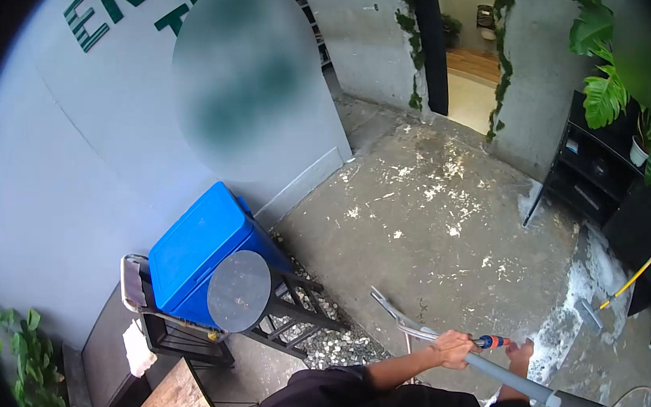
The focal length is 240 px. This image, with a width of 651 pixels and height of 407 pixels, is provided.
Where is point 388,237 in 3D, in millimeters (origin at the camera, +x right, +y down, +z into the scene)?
(407, 220, 1535)

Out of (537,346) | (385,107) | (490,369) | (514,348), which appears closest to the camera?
(490,369)

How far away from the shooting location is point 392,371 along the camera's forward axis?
315 millimetres

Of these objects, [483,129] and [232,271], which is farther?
[483,129]

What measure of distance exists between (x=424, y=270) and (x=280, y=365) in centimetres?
107.9

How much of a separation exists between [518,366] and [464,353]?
7.00 inches

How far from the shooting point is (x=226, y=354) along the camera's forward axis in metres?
1.37

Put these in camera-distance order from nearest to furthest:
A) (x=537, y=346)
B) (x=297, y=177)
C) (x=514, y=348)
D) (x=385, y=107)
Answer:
(x=514, y=348)
(x=537, y=346)
(x=297, y=177)
(x=385, y=107)

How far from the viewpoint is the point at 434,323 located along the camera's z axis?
1126 mm

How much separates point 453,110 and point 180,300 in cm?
251.3

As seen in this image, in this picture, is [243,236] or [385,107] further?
[385,107]

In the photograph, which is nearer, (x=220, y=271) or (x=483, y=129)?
(x=220, y=271)

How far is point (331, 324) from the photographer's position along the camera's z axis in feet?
3.89

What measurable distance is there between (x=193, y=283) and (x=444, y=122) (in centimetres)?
231.0

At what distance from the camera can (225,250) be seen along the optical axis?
1.02m

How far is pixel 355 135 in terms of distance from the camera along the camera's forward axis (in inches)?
88.32

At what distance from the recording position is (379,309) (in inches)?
49.45

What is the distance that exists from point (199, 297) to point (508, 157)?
222.7cm

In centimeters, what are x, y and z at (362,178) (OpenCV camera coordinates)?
(29.1, -20.1, 190.7)

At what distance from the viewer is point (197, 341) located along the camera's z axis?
5.080ft

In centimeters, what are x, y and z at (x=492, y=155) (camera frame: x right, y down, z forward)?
(133.0, -42.1, 159.8)

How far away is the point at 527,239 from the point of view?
3.807 ft

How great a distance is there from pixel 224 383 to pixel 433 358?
5.318 feet
